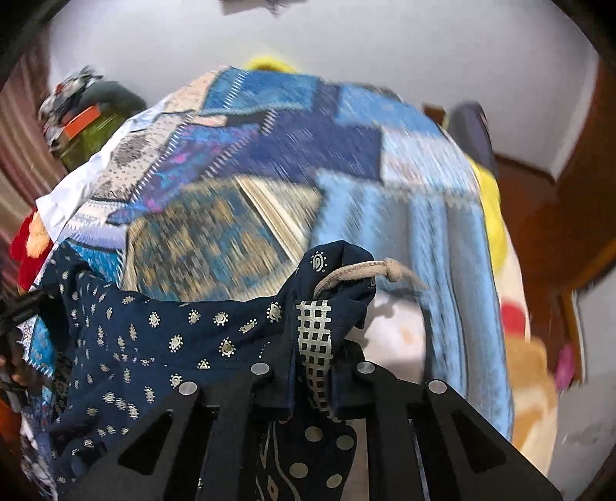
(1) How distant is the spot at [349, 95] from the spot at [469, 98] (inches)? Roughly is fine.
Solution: 43 in
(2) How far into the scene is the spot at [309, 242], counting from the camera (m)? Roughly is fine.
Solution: 0.18 m
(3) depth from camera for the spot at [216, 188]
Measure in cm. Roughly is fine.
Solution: 22 cm
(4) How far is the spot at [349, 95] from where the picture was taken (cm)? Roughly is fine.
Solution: 38 cm
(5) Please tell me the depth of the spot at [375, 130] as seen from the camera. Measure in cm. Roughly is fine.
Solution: 30 cm
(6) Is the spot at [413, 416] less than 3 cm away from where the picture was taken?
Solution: no
